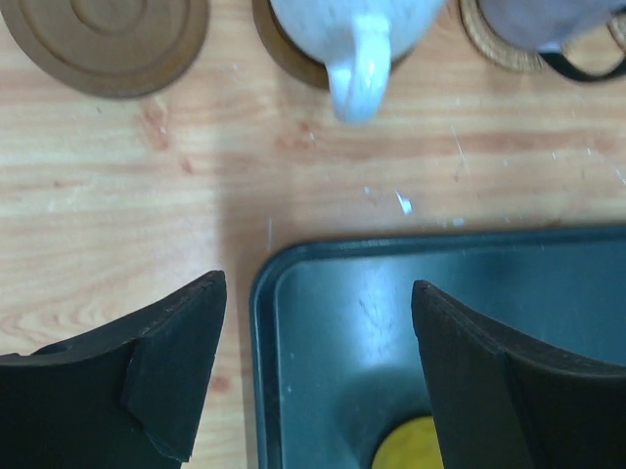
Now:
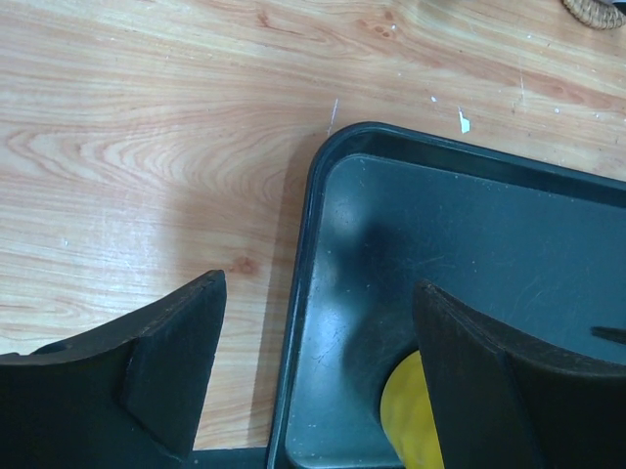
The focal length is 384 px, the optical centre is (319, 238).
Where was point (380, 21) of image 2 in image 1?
[297, 134]
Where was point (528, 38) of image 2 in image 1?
[457, 103]
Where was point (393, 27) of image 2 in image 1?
[311, 136]
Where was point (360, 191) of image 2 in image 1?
[310, 294]
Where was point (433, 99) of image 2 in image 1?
[367, 190]
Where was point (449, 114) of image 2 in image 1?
[387, 200]
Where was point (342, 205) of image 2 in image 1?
[296, 311]
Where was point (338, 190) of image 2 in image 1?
[288, 298]
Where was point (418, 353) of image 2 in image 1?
[399, 430]
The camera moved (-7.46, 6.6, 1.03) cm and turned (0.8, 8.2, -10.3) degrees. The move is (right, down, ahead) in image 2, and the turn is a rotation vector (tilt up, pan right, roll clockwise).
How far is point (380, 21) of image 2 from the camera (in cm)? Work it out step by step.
In image 1: (297, 134)
Lens distortion: small
With the camera's turn undone = (297, 134) rotated by (-0.8, -8.2, 10.3) degrees = (260, 131)
Shift in x = 260 - 380 = -120 px
Pixels from centre = 260 - 319 = -59 px
Depth = (focal length * move right - pixels from centre * move ahead) / shift = (384 * (-7.46) - (-59) * 1.03) / (-120) = (-2864.64 - (-60.77)) / (-120) = -2803.87 / (-120) = 23.4 cm
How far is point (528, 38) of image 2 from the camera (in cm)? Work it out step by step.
In image 1: (457, 103)
Lens distortion: small
With the camera's turn undone = (457, 103) rotated by (-0.8, -8.2, 10.3) degrees = (417, 135)
Shift in x = 417 - 528 = -111 px
Pixels from centre = 417 - 319 = 98 px
Depth = (focal length * move right - pixels from centre * move ahead) / shift = (384 * (-7.46) - 98 * 1.03) / (-111) = (-2864.64 - 100.94) / (-111) = -2965.58 / (-111) = 26.7 cm
